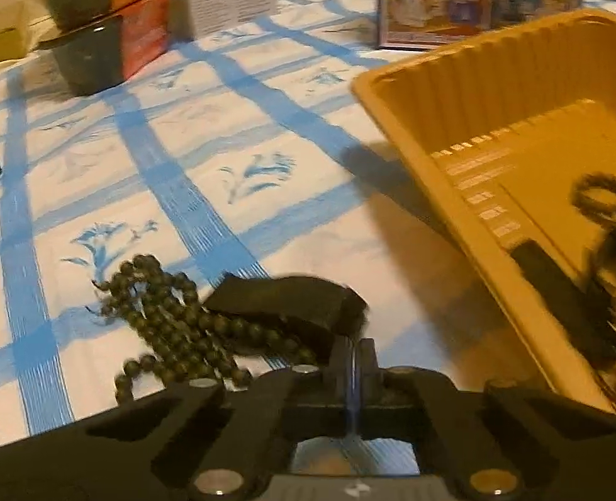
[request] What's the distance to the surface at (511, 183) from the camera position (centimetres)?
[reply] 26.5 cm
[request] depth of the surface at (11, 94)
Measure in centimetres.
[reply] 50.9 cm
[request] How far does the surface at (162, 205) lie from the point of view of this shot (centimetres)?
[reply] 29.4 cm
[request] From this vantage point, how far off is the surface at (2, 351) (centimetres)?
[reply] 21.1 cm
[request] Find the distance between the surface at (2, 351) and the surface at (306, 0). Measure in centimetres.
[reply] 66.9 cm
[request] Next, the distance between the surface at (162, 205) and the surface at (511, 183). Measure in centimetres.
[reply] 22.0 cm
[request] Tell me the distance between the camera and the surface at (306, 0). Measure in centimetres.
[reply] 67.7 cm
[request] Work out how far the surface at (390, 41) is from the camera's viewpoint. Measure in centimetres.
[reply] 46.8 cm
